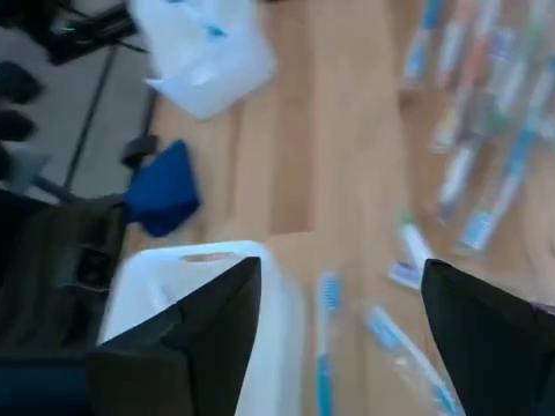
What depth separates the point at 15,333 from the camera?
0.762 m

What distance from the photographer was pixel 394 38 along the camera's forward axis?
38.9 cm

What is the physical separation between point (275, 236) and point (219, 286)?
27.2cm

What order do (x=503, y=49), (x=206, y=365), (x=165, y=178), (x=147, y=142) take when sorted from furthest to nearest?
(x=147, y=142) > (x=165, y=178) > (x=503, y=49) > (x=206, y=365)

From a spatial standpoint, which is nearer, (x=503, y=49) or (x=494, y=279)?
(x=494, y=279)

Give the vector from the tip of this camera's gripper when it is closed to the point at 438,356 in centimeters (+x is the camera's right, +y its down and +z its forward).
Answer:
(9.3, 8.5, 14.4)

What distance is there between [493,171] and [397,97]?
12.1 centimetres

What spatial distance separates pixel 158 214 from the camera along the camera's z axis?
0.386 metres

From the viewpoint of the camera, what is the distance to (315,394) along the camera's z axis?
0.279 meters

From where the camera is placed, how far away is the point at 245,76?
43.5cm

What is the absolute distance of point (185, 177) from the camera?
40.8cm

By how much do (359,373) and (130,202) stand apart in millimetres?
267

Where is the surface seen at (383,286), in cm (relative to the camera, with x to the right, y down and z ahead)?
(8.4, 6.2, 29.1)

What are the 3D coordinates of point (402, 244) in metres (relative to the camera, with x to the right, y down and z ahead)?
(0.102, 0.029, 0.297)

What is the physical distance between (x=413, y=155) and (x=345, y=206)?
7.5cm

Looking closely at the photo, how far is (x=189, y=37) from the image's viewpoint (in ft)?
1.624

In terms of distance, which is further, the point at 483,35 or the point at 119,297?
the point at 483,35

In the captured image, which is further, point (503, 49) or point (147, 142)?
point (147, 142)

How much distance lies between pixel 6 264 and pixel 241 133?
0.673 m

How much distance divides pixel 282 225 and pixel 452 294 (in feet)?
0.913

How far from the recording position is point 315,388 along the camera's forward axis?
0.280 m

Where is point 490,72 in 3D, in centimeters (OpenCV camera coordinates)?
(19.2, -12.2, 32.2)

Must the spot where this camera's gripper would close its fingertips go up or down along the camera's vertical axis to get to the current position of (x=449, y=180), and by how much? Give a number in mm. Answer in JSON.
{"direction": "up", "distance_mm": 41}

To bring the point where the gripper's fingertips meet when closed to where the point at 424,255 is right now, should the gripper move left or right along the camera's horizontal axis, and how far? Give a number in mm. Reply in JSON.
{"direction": "right", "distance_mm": 87}

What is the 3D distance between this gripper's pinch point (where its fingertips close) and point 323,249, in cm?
22.3

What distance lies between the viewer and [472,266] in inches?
10.49

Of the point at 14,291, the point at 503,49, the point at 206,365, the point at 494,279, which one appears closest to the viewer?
the point at 206,365
